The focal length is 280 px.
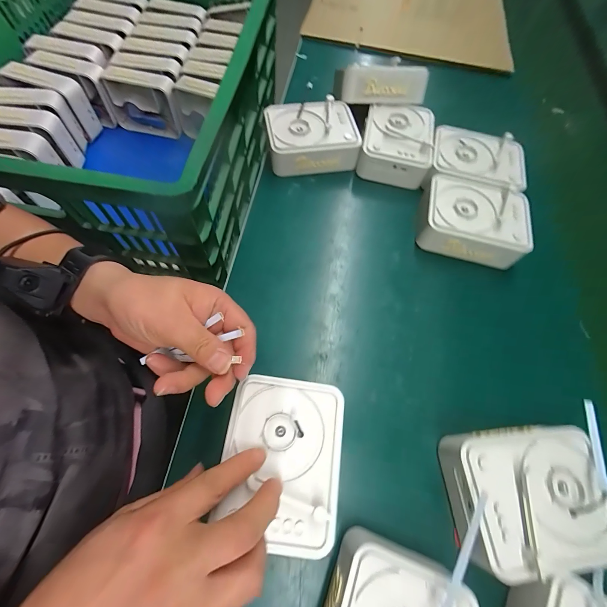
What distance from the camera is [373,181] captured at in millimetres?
417

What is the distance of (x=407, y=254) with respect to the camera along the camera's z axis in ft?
1.216

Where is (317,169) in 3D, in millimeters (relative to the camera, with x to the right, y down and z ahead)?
(20, -192, 406)

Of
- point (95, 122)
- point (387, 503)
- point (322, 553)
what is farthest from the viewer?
point (95, 122)

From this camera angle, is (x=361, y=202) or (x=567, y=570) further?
(x=361, y=202)

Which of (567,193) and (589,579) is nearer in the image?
(589,579)

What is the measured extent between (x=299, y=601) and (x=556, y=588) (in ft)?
0.638

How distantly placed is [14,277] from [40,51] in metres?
0.612

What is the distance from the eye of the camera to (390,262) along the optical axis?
365mm

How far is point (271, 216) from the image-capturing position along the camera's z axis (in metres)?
0.379

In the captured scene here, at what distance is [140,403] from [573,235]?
2.823 ft

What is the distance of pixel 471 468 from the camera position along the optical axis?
0.235m

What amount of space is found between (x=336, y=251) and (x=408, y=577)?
31.3 centimetres

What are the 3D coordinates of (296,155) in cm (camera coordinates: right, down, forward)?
(-0.9, -20.0, 38.2)

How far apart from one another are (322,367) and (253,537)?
0.163 metres

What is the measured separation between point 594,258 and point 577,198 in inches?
5.80

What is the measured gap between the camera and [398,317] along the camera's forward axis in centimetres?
33.2

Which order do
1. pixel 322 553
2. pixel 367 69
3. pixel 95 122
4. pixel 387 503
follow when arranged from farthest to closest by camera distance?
pixel 95 122 → pixel 367 69 → pixel 387 503 → pixel 322 553

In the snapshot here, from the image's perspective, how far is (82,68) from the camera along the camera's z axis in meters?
0.510

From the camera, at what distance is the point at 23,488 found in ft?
0.682

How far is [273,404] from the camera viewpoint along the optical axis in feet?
0.819

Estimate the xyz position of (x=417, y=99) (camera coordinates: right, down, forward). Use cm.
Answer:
(16.8, -29.7, 41.3)

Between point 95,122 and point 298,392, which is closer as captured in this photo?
point 298,392
